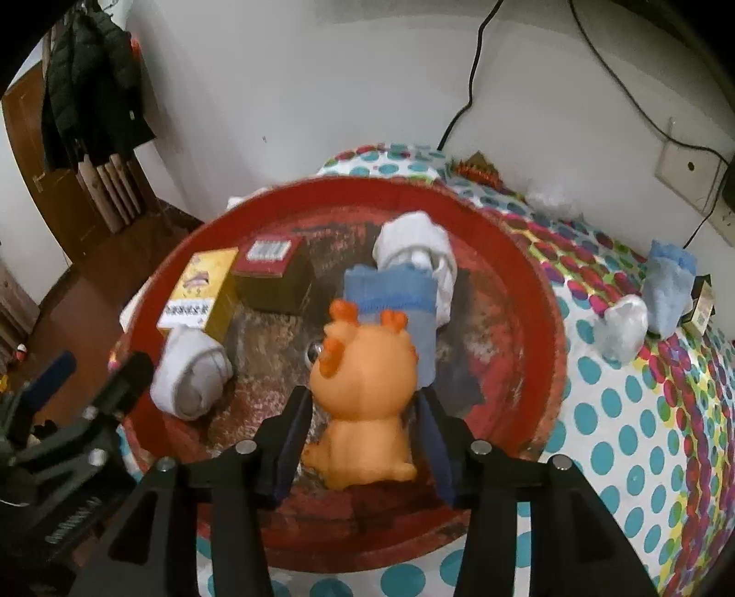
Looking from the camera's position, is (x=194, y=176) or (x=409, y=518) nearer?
(x=409, y=518)

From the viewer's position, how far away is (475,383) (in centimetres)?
16.9

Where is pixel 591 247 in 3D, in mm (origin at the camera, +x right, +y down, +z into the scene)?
(269, -82, 243)

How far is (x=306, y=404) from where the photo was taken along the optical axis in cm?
10.3

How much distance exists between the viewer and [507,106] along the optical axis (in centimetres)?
24.0

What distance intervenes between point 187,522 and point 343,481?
0.207ft

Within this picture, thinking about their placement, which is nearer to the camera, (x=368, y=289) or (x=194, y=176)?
(x=368, y=289)

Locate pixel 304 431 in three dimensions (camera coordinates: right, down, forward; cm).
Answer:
(-2.2, 4.2, 9.7)

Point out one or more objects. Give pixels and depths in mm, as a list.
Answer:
- orange toy [364,404]: 104 mm
- red tray [528,293]: 181 mm

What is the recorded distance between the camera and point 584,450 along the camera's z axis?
129 mm

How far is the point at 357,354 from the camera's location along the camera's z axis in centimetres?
10.7

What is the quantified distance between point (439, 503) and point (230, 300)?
0.205 metres

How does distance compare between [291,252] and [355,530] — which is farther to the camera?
[291,252]

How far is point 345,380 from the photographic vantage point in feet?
0.343

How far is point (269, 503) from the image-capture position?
0.062 m

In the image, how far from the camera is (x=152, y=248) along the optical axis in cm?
120.1

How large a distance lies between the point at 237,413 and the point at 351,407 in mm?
105

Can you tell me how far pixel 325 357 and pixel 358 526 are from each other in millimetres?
99
